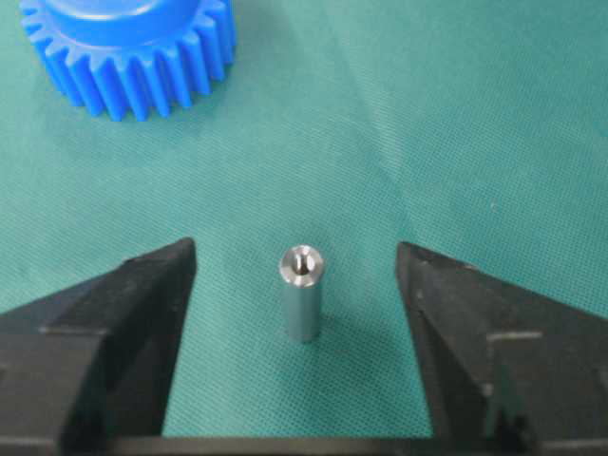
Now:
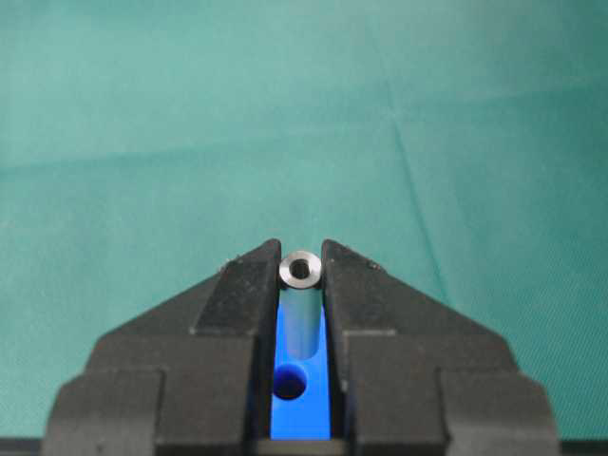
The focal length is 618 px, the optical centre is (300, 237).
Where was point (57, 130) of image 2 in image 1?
out of view
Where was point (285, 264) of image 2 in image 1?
moved
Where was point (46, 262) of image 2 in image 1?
out of view
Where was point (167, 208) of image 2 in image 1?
out of view
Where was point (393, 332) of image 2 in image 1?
on the gripper
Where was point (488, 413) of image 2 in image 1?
on the gripper
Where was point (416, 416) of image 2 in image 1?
on the gripper
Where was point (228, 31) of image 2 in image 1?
out of view
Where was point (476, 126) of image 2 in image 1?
out of view
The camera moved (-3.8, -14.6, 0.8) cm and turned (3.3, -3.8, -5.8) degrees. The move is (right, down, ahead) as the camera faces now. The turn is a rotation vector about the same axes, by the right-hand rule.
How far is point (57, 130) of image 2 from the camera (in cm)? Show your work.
In image 1: out of view, so can't triangulate
Depth: about 34.4 cm
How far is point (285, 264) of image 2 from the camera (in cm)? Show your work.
In image 1: it moved, so can't triangulate
Depth: about 14.4 cm
